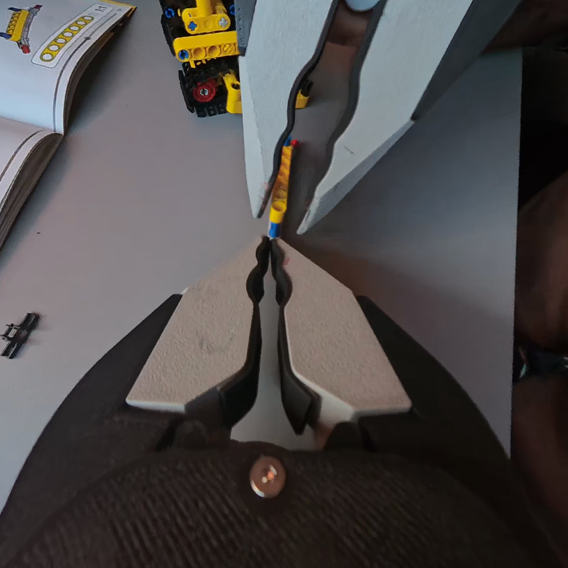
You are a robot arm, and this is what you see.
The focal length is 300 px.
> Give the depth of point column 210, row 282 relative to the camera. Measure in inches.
Approximately 3.9 inches.
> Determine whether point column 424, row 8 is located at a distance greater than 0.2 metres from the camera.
no
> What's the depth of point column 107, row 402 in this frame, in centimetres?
It's roughly 6.5 centimetres from the lens.
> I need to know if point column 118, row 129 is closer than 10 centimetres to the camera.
no
